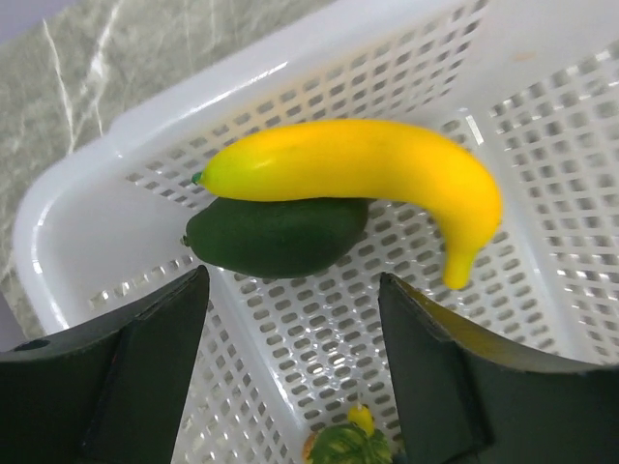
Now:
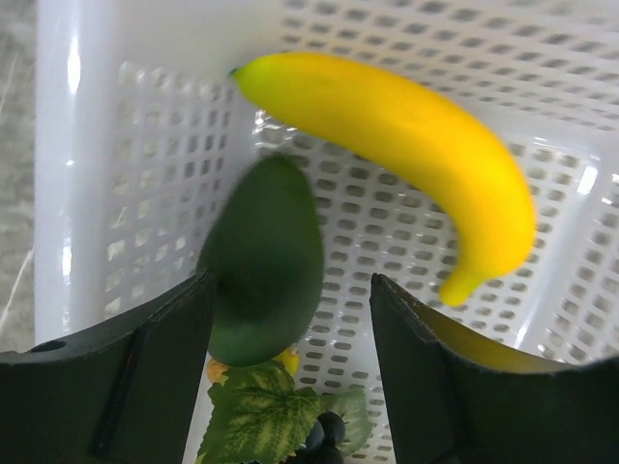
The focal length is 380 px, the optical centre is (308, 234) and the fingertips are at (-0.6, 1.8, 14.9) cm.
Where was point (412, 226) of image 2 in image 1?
[394, 233]
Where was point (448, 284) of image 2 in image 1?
[448, 269]
